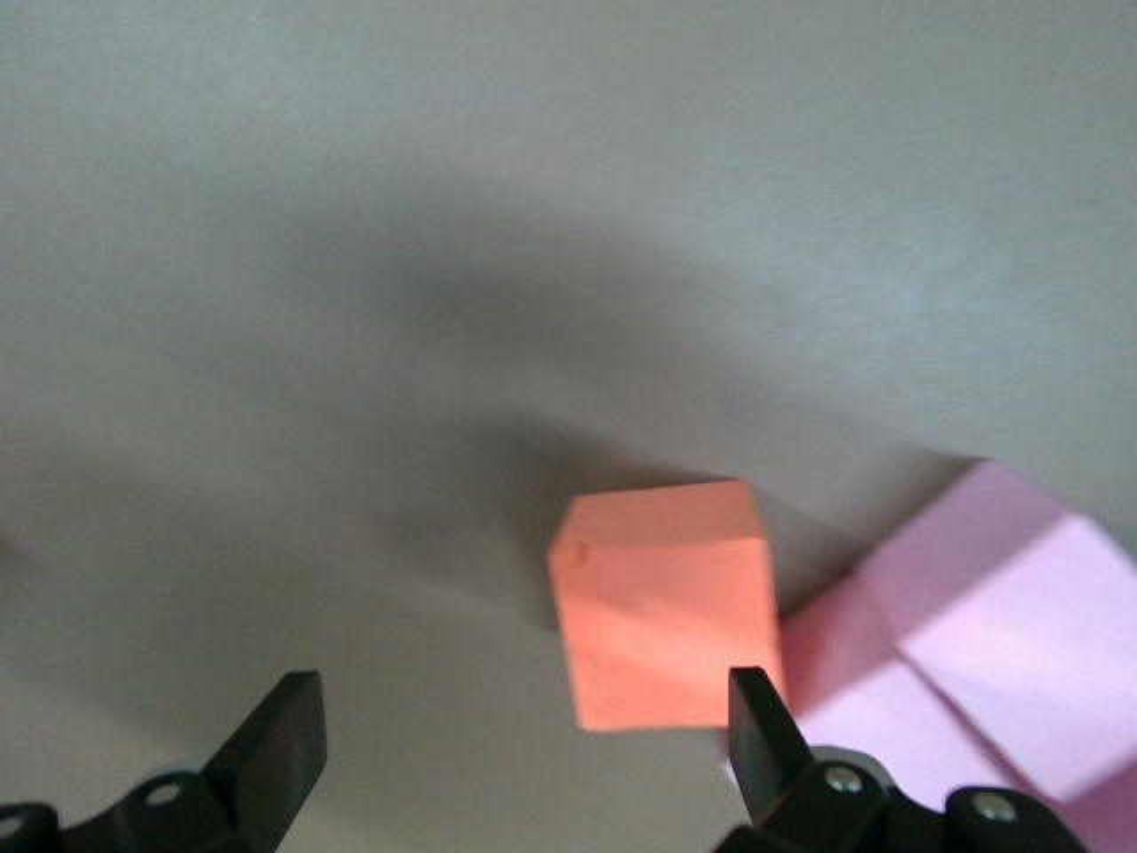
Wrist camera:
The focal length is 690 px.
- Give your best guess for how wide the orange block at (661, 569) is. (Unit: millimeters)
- 62 mm
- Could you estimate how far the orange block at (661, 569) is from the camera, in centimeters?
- 19.6 cm
